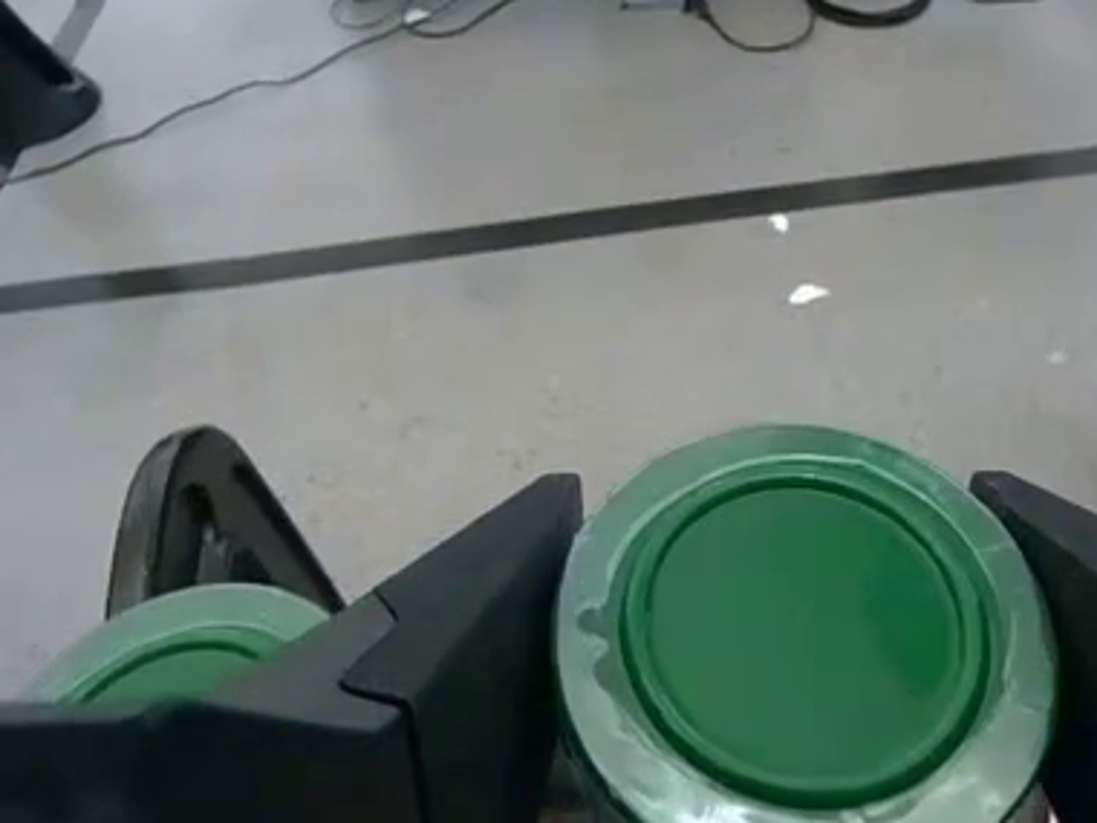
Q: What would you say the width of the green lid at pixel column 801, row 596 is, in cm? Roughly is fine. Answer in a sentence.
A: Edge to edge, the green lid at pixel column 801, row 596 spans 3 centimetres.
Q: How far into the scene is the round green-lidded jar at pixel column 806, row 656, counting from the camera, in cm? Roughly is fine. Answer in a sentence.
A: Measured from the camera, the round green-lidded jar at pixel column 806, row 656 is 8 centimetres away.
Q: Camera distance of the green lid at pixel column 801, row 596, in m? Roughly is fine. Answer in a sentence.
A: Seen from the camera, the green lid at pixel column 801, row 596 lies at a depth of 0.08 metres.
